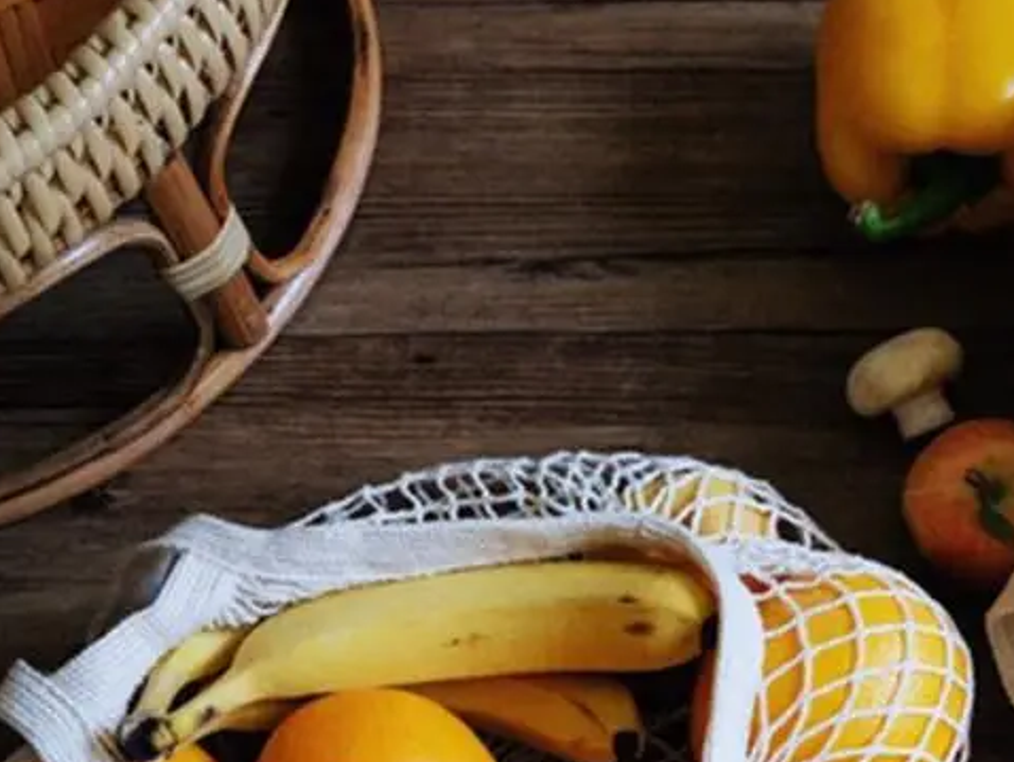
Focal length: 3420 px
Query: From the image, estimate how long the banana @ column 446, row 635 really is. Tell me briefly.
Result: In real life, the banana @ column 446, row 635 is about 17.4 cm long.
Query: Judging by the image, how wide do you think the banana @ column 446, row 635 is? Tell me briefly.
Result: From the image, the width of the banana @ column 446, row 635 is estimated at 2.9 cm.
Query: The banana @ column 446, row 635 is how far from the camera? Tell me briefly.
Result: From the lens, the banana @ column 446, row 635 is about 99.6 cm away.
